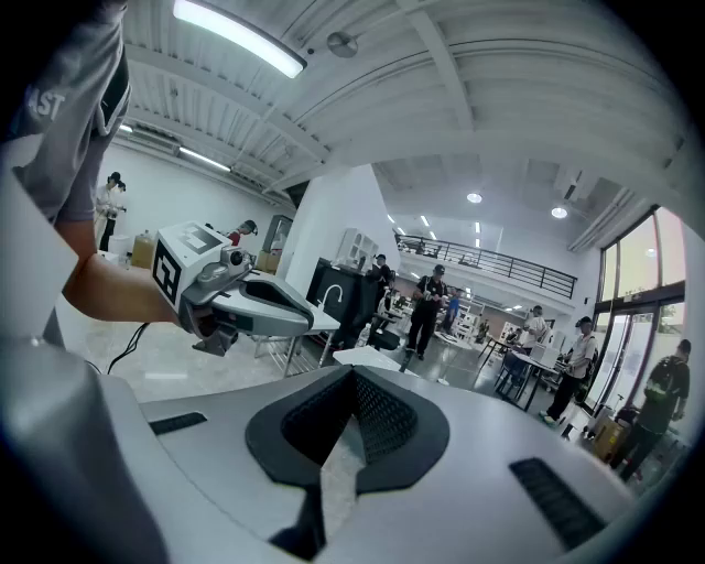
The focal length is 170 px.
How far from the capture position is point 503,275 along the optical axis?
440.8cm

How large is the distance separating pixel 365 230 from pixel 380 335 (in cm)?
270.3

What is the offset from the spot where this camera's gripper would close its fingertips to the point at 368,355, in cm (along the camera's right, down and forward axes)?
(12.0, 46.9, 103.8)

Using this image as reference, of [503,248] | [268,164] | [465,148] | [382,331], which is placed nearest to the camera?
[465,148]

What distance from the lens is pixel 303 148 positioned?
71.88 inches

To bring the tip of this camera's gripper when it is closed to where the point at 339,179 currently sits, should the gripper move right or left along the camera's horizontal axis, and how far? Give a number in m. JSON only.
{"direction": "left", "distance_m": 0.155}

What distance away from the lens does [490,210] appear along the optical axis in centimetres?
474.5

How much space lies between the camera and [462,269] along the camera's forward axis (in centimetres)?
513.1

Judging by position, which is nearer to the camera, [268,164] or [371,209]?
[268,164]

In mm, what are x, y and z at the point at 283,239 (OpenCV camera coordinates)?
(-1433, -902, 3249)

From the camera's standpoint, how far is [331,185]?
1.858m

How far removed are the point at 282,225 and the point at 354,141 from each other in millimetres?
2151

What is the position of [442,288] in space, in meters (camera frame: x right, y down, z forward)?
(1.400, 0.079, 2.426)

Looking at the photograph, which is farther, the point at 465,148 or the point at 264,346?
the point at 264,346

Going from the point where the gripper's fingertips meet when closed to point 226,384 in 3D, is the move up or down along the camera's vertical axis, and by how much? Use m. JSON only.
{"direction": "down", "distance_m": 0.887}

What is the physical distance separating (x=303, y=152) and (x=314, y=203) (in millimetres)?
1133

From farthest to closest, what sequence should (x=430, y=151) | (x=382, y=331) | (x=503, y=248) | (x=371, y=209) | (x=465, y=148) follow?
1. (x=503, y=248)
2. (x=371, y=209)
3. (x=382, y=331)
4. (x=430, y=151)
5. (x=465, y=148)

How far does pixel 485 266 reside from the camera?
487.0 centimetres

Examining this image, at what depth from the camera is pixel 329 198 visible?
1884mm

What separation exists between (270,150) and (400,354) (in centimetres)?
413.1

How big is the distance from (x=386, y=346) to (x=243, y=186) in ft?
16.486

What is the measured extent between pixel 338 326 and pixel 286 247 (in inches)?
68.08

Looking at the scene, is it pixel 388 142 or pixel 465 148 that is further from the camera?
pixel 388 142

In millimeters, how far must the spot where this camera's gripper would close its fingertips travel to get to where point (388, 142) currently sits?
2033

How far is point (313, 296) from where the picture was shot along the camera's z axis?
2.182m

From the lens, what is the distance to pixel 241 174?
336.8 cm

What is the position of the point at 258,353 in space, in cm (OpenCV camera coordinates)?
(-110.5, 82.0, 171.5)
